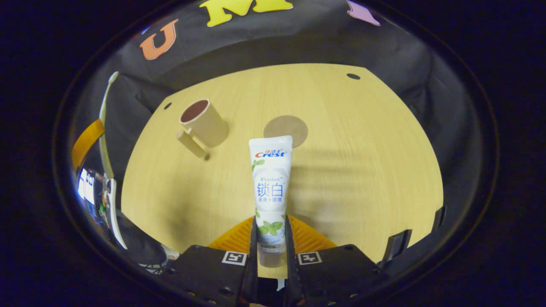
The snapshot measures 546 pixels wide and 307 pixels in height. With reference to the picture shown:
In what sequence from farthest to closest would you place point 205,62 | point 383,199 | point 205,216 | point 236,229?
point 205,62, point 205,216, point 383,199, point 236,229

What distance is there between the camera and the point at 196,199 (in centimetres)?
24.6

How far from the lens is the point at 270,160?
124 millimetres

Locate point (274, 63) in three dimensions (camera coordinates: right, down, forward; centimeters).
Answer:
(0.6, -46.7, 50.7)

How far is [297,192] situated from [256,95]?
1.085 ft

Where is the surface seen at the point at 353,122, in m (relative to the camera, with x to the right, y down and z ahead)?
(0.183, -0.080, 0.268)

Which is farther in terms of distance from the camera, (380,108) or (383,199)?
(380,108)

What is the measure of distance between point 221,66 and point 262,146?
2.105ft

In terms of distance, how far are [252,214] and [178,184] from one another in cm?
20.8

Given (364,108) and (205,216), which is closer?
(205,216)

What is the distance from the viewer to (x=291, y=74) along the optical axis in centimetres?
42.9

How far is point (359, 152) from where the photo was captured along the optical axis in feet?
0.757

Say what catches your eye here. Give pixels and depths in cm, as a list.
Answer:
- cup (203, 122): 24.7 cm
- coaster (285, 130): 28.9 cm
- counter (350, 170): 21.6 cm
- toothpaste (270, 179): 11.9 cm

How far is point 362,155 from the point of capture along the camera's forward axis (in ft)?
0.740

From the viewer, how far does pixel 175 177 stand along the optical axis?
28.6cm

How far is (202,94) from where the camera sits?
485 millimetres

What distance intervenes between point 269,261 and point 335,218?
0.421 feet

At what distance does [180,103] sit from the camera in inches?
19.80
